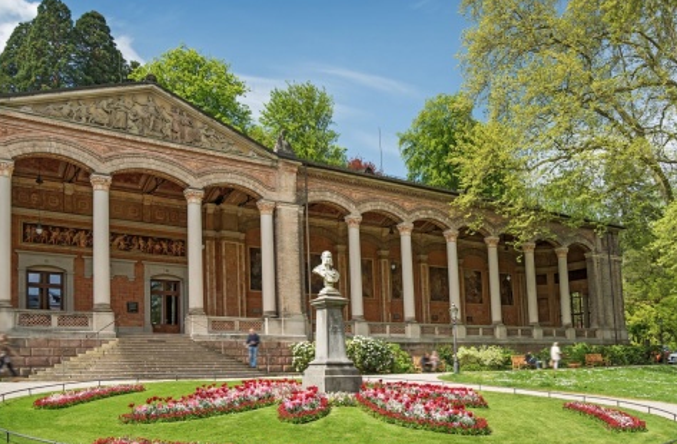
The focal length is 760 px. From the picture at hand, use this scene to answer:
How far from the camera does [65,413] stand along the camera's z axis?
1511 centimetres

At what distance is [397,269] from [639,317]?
21093 millimetres

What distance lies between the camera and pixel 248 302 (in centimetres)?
3581

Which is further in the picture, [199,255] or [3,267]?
[199,255]

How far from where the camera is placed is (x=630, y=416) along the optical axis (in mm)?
14922

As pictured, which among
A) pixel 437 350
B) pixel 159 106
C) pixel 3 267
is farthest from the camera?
pixel 437 350

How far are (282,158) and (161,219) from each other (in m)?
6.25

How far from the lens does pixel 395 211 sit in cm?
3705

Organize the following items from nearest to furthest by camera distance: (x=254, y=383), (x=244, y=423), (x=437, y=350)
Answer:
(x=244, y=423)
(x=254, y=383)
(x=437, y=350)

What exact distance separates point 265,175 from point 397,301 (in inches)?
515

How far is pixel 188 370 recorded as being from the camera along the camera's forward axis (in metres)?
24.8

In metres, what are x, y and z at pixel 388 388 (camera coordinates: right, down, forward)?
(1.15, 3.82, 17.27)

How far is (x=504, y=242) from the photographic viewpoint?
153 feet

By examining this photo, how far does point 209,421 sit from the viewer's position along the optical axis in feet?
45.6

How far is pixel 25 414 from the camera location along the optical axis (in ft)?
48.6

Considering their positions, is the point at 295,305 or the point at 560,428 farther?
the point at 295,305

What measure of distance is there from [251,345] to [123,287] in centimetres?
862

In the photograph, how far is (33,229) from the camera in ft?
100

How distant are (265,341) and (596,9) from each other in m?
19.0

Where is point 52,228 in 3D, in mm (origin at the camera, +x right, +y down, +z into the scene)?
(-11512, 265, 31050)

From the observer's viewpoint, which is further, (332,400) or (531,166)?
(531,166)

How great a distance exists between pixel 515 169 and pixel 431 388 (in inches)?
665

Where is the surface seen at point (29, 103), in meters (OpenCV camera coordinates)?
(-10.61, -4.05, 26.59)
